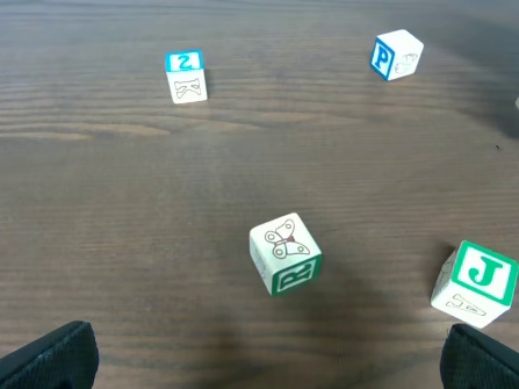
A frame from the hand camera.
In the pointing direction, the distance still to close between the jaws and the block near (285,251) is 10 cm.
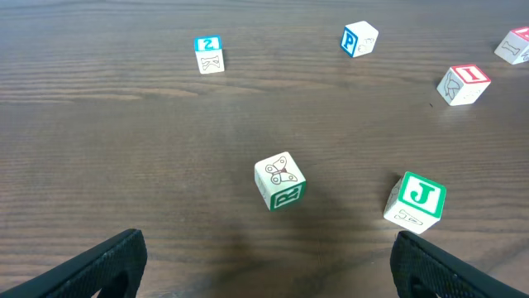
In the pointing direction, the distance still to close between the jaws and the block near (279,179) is 10 cm.
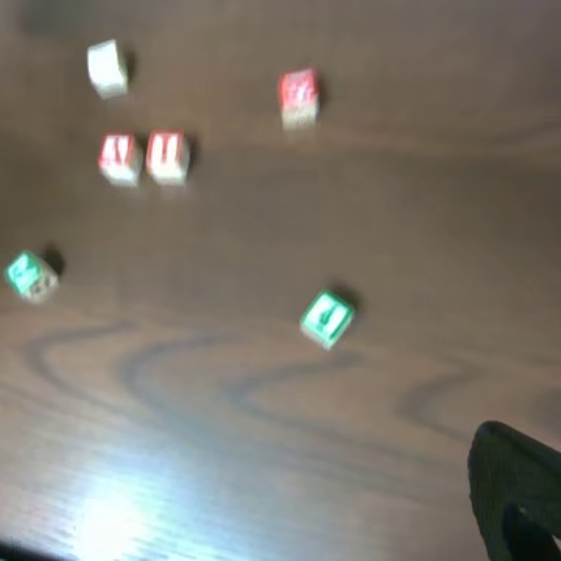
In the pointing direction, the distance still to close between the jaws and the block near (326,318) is 27 cm.
